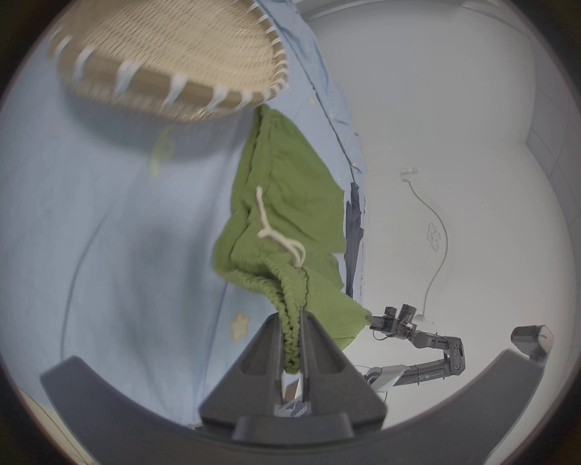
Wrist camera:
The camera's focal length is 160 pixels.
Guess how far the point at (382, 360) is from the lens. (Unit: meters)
0.748 m from the camera.
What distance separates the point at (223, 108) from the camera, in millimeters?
I'd say 88 mm.
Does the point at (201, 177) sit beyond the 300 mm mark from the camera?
No.
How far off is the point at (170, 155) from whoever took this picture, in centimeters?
Maybe 11.4 cm.
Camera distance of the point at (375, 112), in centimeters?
Looks like 127.2 cm.
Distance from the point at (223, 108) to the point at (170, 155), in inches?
Roughly 2.8 in in a straight line.
